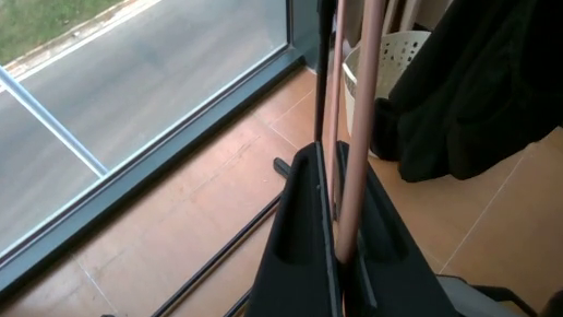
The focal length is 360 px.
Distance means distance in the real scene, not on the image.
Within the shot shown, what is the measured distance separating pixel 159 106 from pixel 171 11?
34.5 cm

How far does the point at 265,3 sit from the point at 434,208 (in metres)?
0.977

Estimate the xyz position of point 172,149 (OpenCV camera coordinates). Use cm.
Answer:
(-40.2, -3.3, 134.7)

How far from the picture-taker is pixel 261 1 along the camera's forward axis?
133.3cm

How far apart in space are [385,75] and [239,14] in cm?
58.2

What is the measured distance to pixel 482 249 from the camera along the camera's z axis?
1144mm

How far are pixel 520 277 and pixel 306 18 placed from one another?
1.193 m

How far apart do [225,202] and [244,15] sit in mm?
686

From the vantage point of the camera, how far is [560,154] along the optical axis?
1317 mm

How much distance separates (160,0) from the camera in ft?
3.540

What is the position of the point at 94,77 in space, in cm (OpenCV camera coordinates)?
(-55.6, -24.1, 109.4)

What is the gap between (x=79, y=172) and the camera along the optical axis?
48.73 inches

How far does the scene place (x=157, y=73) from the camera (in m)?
1.233

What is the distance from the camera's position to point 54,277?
118.0cm

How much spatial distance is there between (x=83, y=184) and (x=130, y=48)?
510 mm

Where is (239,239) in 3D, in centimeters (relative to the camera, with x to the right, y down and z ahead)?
(-14.1, 27.7, 120.4)

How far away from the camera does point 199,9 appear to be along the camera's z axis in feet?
3.876

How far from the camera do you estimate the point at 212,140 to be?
141.0cm
